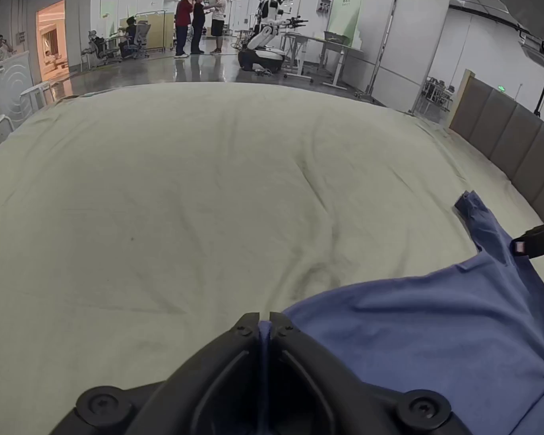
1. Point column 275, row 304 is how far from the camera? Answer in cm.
Point column 275, row 304 sits about 17.3 centimeters away.
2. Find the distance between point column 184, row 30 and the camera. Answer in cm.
Point column 184, row 30 sits about 375.5 centimeters away.
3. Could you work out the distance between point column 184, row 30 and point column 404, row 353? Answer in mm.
About 6087 millimeters.
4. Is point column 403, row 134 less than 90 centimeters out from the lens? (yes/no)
yes
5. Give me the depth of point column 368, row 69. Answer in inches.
That's 110.1 inches.
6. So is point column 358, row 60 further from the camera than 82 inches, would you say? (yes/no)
yes
